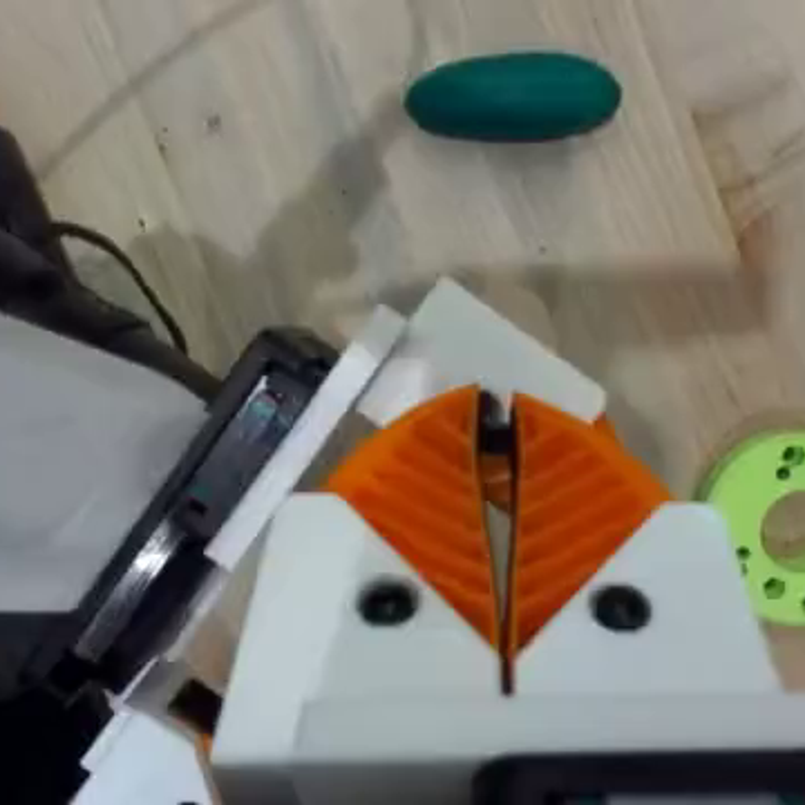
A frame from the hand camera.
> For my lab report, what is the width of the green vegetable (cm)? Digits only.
3.5
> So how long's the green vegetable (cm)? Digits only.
9.1
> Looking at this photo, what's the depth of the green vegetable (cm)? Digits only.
33.4
